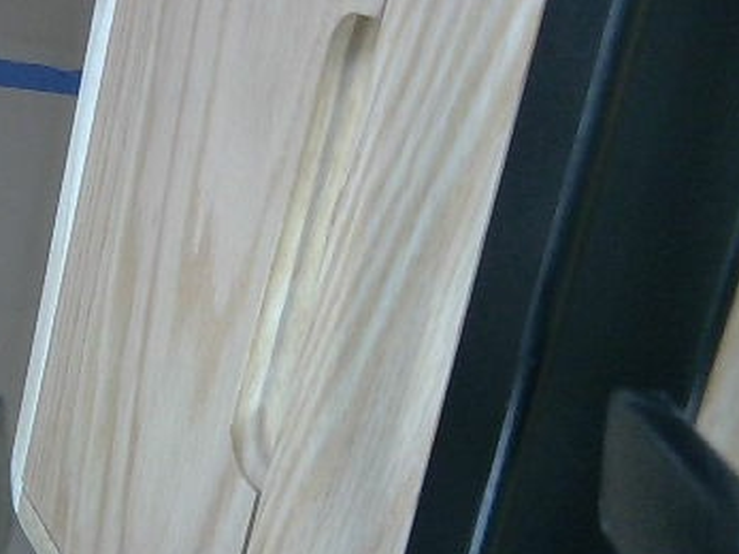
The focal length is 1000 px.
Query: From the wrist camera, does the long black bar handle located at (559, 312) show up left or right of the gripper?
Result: Right.
